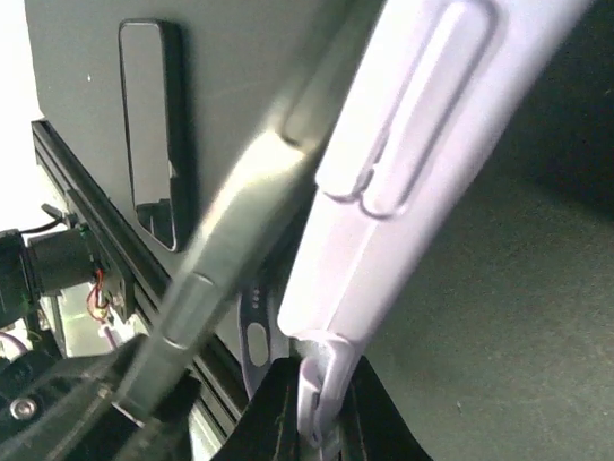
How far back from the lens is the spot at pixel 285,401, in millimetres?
71 mm.

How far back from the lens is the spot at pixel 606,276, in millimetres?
113 mm.

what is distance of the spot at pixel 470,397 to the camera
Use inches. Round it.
6 in.

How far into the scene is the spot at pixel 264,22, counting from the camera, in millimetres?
195 mm.

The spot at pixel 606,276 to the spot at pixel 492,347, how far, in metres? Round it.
0.04 m.

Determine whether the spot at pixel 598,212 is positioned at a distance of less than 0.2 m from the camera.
Yes.

